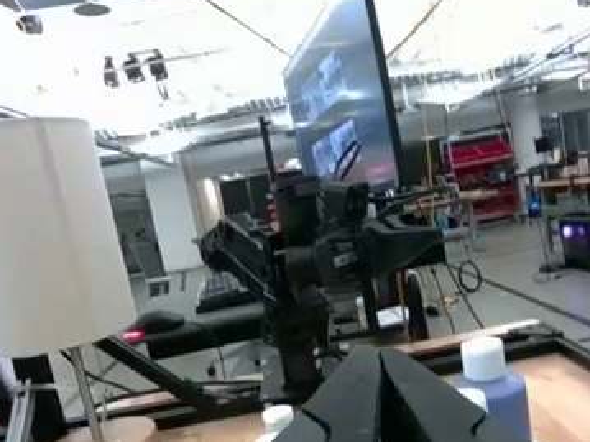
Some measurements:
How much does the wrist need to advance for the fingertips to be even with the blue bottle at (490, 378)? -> Looks like 0.205 metres.
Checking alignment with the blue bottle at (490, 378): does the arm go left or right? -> Confirmed: right.
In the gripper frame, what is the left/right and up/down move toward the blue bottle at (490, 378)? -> Move 0.094 metres to the right and 0.128 metres down.
